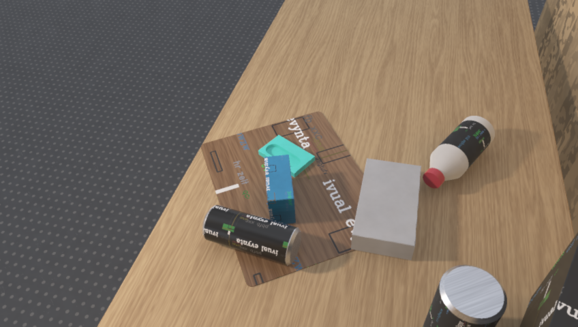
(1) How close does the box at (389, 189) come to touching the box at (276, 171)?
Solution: 0.09 m
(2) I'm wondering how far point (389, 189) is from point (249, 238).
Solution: 0.22 m
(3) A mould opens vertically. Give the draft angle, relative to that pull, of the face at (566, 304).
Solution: 90°
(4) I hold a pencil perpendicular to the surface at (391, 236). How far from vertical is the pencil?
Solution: 0°
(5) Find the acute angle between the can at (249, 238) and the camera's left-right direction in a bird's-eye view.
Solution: 21°
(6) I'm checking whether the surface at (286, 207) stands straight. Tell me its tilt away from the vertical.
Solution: 0°
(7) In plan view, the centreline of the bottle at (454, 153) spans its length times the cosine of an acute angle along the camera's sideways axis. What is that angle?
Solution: 47°
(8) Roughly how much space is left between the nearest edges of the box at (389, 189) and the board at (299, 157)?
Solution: 0.09 m
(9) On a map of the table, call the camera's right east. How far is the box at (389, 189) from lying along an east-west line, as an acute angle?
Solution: 75°
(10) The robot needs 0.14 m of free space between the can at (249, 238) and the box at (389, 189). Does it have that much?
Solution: no
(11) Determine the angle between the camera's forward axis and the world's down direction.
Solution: 44°
